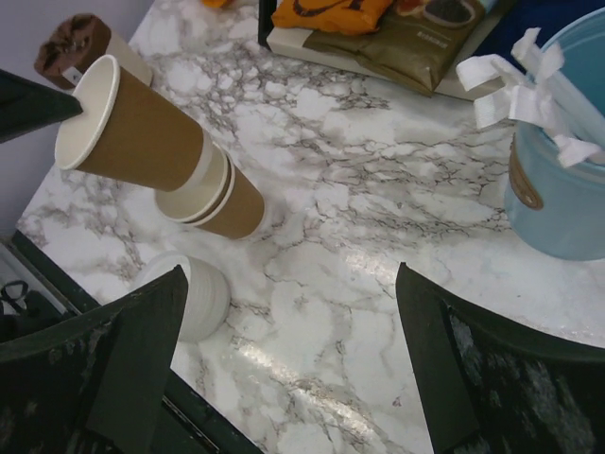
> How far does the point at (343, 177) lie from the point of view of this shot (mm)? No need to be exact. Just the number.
413
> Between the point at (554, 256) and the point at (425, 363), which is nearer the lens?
point at (425, 363)
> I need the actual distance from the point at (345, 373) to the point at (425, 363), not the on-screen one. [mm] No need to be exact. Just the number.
249
